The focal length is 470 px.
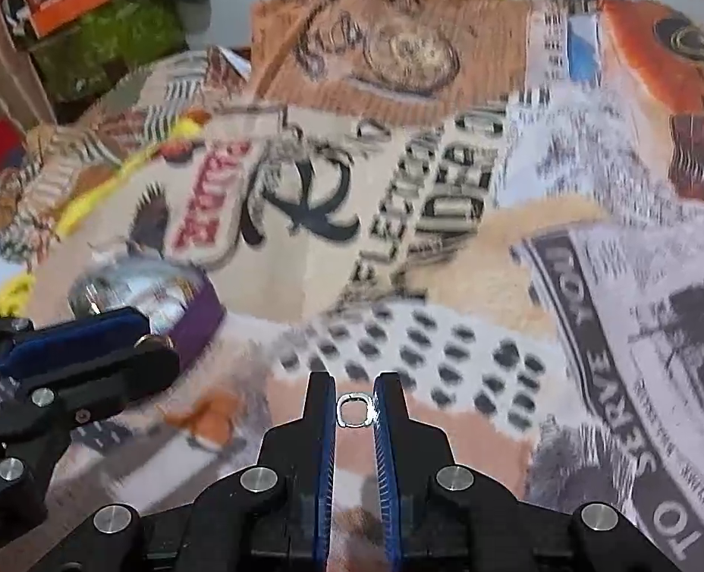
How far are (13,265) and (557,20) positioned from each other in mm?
984

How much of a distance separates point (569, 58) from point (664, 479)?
23.93 inches

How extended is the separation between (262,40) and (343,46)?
13.2 cm

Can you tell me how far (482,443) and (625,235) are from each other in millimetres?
165

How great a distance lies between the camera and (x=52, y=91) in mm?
1455

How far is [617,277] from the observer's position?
0.23 metres

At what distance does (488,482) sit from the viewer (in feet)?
0.26

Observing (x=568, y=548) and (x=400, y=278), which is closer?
(x=568, y=548)

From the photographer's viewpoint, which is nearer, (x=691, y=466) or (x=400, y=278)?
(x=691, y=466)

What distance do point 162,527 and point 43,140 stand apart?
111.6cm

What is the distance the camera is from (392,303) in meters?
0.23

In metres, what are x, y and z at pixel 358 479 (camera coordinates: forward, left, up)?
(0.173, -0.003, -0.075)

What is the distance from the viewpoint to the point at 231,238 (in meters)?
0.33

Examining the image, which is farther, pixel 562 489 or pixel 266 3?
pixel 266 3

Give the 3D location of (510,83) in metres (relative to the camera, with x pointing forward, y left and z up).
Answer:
(0.546, -0.208, 0.263)

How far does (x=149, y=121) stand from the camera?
3.090ft

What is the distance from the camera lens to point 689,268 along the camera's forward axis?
23.6cm

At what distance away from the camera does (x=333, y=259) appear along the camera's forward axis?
301 mm

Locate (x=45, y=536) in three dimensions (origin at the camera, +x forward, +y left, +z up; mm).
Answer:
(152, 135, -112)

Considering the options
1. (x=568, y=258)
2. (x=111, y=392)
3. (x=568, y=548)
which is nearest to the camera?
(x=568, y=548)

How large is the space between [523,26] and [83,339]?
73.4 centimetres

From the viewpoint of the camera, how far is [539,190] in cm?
28.7

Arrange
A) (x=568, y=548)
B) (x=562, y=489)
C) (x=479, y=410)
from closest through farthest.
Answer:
(x=568, y=548) → (x=562, y=489) → (x=479, y=410)
